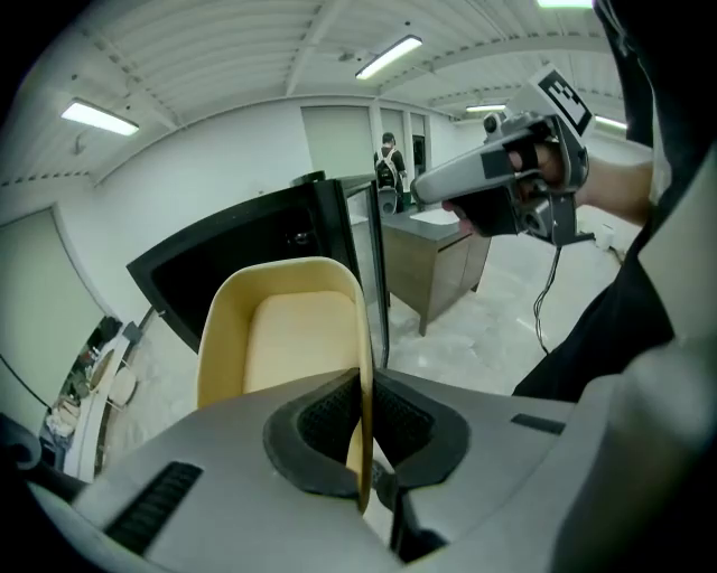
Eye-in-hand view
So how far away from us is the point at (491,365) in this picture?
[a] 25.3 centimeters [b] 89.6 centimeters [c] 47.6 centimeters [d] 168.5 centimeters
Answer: b
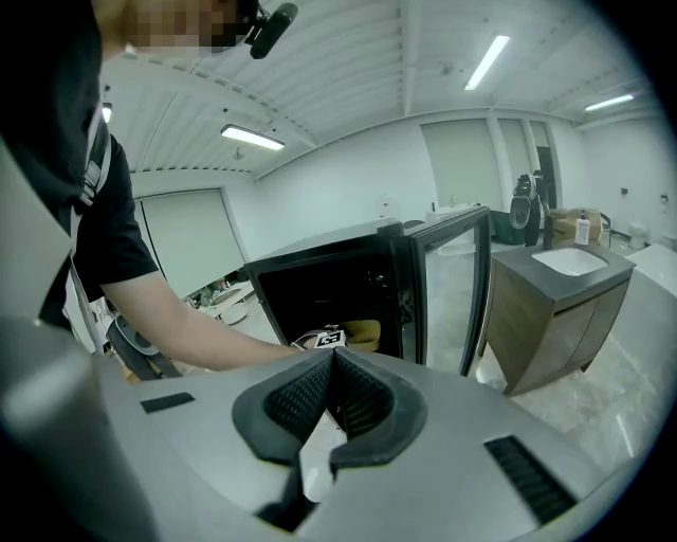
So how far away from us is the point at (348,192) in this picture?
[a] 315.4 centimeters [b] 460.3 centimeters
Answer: a
